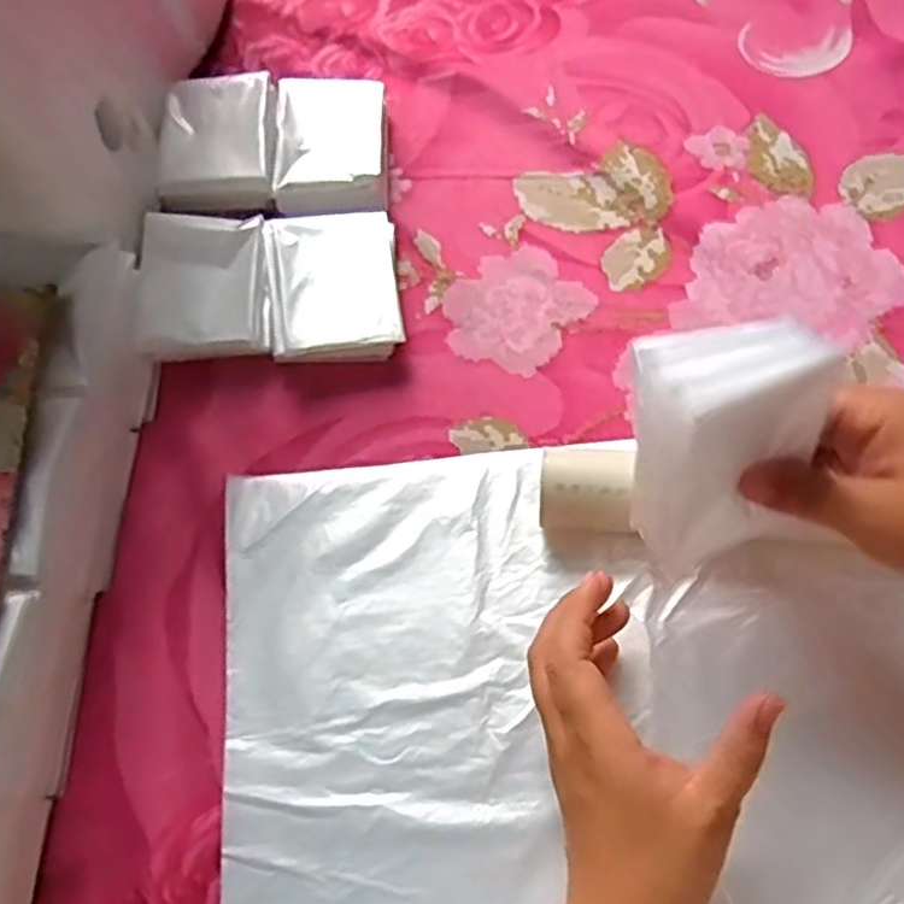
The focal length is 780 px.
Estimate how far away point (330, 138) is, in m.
0.47
